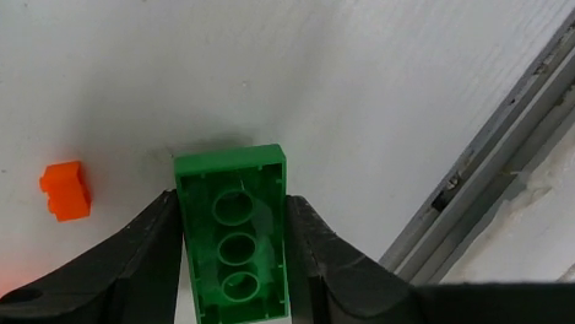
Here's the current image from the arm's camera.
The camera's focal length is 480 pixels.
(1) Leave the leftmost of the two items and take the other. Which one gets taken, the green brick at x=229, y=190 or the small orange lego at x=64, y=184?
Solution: the green brick
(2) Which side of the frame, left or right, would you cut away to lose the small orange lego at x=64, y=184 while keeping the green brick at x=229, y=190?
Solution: left
